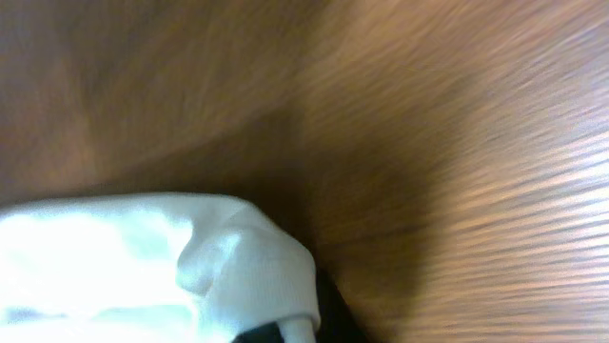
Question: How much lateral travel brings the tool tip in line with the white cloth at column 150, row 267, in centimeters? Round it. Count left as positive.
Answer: 6

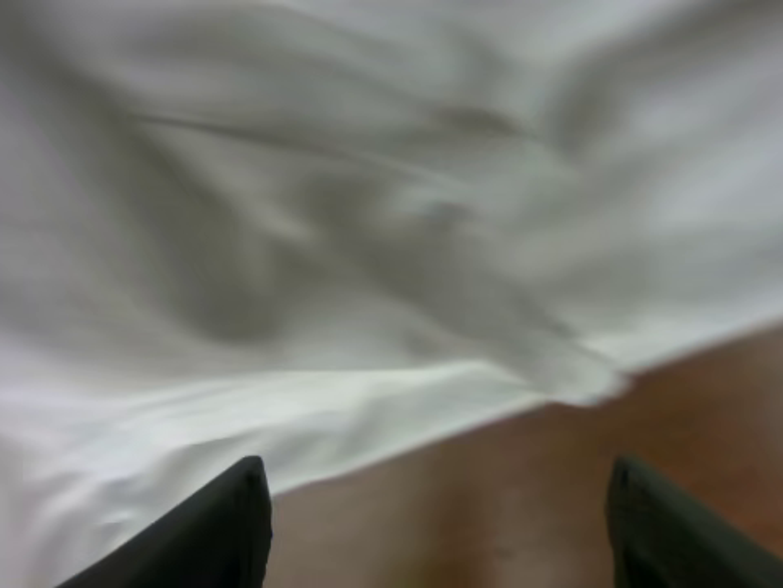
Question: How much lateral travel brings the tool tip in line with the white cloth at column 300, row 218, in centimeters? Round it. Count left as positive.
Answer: 4

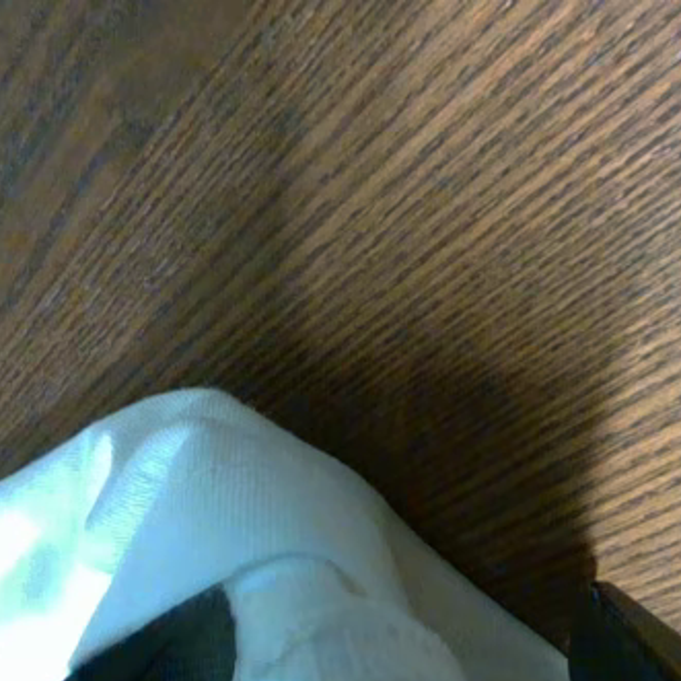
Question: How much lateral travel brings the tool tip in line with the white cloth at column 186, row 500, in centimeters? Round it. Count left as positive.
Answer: 3

